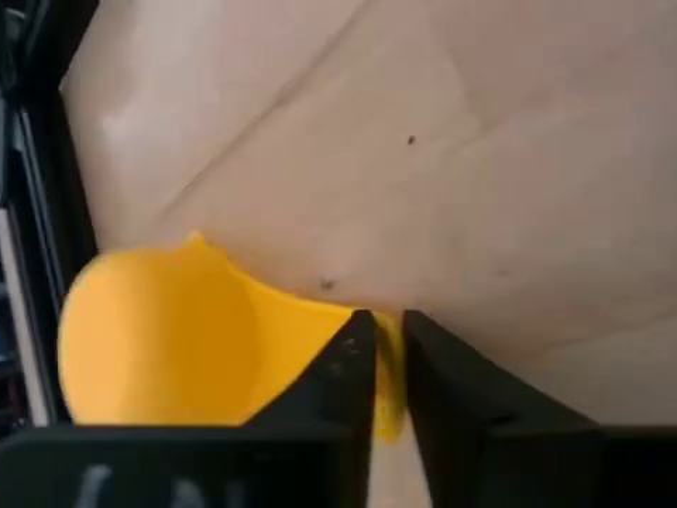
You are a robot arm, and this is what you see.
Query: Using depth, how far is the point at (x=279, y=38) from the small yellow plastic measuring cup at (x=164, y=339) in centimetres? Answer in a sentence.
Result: The point at (x=279, y=38) and the small yellow plastic measuring cup at (x=164, y=339) sit about 9.0 centimetres from each other.
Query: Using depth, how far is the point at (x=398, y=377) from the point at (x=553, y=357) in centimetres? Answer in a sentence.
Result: The point at (x=398, y=377) and the point at (x=553, y=357) sit about 3.6 centimetres from each other.
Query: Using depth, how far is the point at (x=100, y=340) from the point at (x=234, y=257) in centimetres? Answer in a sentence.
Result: The point at (x=100, y=340) and the point at (x=234, y=257) sit about 4.6 centimetres from each other.
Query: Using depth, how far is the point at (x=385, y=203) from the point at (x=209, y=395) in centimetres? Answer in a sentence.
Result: The point at (x=385, y=203) and the point at (x=209, y=395) sit about 7.4 centimetres from each other.
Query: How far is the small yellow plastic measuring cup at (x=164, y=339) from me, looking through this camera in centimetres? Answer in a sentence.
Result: From the viewpoint of this photo, the small yellow plastic measuring cup at (x=164, y=339) is 12.8 centimetres away.
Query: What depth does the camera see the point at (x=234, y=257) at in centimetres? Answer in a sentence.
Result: From where the picture was taken, the point at (x=234, y=257) is about 14.9 centimetres away.
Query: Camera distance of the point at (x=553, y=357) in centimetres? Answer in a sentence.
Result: From the viewpoint of this photo, the point at (x=553, y=357) is 8.5 centimetres away.
